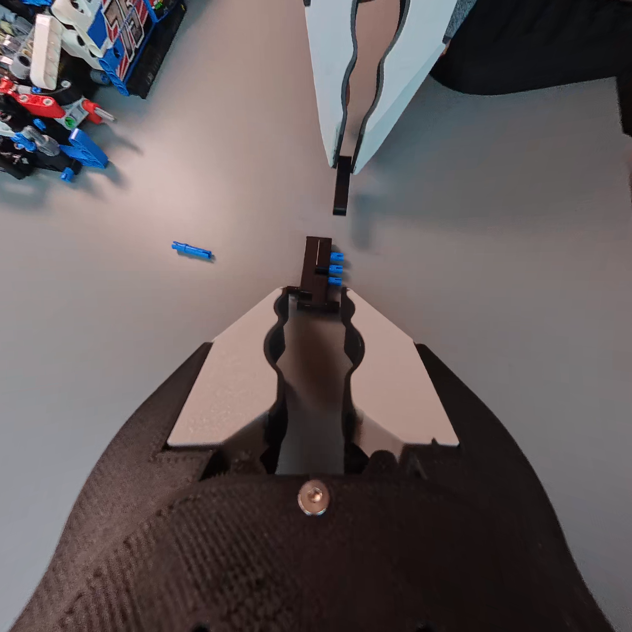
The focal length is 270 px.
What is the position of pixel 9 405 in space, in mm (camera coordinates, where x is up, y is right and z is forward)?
(-49, -168, 146)

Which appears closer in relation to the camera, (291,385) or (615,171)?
(291,385)

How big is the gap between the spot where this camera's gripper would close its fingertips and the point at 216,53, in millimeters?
212

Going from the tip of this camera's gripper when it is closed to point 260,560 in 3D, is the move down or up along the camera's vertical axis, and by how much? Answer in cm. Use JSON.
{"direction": "down", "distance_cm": 5.4}

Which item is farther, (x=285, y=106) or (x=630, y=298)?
(x=285, y=106)

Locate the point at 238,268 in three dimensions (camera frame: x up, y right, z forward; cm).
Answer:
(3.0, -4.8, 16.5)

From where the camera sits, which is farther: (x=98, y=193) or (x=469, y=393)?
(x=98, y=193)

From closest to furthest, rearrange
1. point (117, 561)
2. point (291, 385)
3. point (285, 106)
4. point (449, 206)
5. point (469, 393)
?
point (117, 561) < point (469, 393) < point (291, 385) < point (449, 206) < point (285, 106)

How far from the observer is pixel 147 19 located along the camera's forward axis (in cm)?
19.7

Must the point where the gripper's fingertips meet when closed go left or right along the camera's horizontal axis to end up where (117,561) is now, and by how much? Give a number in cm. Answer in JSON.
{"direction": "left", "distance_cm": 3.2}

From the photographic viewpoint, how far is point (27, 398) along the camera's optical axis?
5.78 inches

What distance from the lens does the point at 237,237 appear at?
0.170 m

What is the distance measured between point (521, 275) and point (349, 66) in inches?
5.83

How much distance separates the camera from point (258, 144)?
0.187 meters

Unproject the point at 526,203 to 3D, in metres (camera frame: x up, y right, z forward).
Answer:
(0.073, 0.137, 0.173)

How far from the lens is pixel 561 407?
144mm

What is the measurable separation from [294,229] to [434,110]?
13.7cm

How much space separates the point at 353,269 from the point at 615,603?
203 millimetres

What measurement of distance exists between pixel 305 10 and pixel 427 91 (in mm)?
122

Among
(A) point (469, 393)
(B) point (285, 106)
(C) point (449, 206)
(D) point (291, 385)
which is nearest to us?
(A) point (469, 393)

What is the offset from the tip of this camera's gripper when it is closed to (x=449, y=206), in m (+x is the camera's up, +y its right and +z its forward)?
(0.057, 0.087, 0.020)

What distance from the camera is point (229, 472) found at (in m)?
0.065

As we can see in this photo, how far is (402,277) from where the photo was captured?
162mm

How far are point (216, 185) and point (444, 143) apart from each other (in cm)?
16.0

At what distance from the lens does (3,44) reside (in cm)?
16.2

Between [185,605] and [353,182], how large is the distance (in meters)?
0.197

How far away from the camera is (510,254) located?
6.48 inches
